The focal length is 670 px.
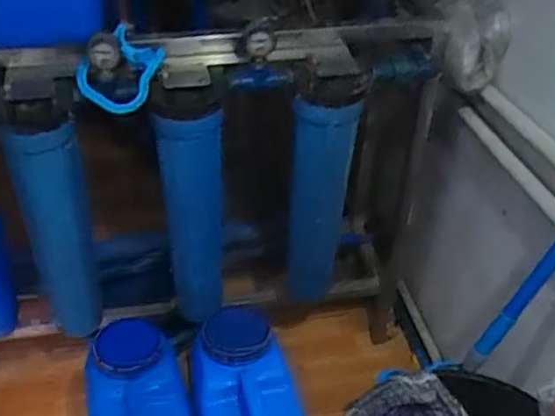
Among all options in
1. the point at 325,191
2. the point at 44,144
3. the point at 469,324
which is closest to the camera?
the point at 44,144

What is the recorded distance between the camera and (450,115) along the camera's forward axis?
128.6 centimetres

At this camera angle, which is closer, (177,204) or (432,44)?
(432,44)

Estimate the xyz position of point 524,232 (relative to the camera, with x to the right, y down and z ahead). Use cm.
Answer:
(48.5, 4.7, 133.9)

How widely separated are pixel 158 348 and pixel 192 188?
1.292 ft

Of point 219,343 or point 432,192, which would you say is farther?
point 432,192

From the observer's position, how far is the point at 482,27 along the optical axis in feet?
3.683

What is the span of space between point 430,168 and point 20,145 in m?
0.793

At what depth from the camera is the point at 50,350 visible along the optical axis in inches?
62.96

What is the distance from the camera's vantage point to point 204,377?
115.7 centimetres

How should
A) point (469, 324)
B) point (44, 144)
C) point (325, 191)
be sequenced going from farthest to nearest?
1. point (469, 324)
2. point (325, 191)
3. point (44, 144)

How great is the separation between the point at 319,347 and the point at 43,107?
3.109 feet

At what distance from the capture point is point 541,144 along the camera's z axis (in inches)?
44.91

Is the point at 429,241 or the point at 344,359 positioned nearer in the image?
the point at 429,241

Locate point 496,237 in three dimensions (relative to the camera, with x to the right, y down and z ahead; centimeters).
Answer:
(44.6, 6.0, 138.6)

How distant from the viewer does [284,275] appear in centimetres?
171.0

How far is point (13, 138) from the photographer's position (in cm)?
104.4

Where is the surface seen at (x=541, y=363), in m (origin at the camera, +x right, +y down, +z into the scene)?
(0.448, 0.265, 1.160)

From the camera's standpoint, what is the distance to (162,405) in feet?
3.772

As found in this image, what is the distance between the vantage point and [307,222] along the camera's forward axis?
150.5 cm

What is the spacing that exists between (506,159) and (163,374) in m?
0.747

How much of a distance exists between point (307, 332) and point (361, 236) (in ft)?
0.905

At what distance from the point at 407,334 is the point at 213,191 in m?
0.586
